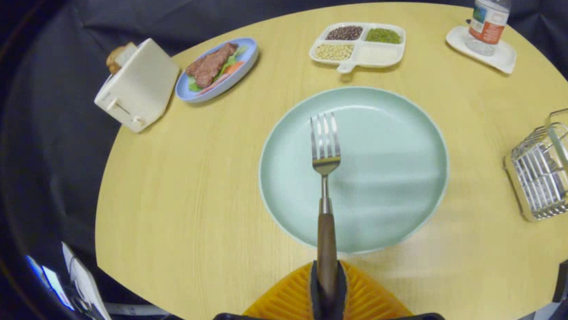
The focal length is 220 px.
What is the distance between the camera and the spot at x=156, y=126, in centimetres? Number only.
44.8
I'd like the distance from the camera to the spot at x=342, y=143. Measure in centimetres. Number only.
25.3
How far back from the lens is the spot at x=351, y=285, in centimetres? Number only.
10.2
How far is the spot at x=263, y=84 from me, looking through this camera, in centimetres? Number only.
36.9
